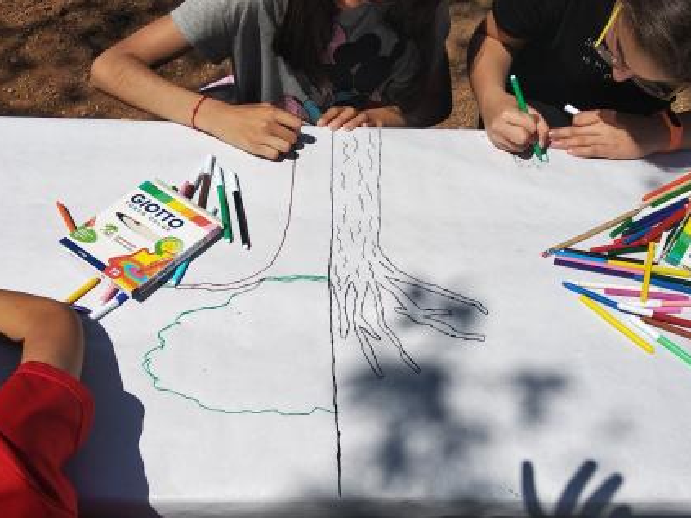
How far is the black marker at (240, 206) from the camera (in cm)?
161.5
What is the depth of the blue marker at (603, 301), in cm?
152.1
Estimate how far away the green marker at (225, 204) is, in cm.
161.3
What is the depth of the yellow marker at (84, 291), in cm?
148.3
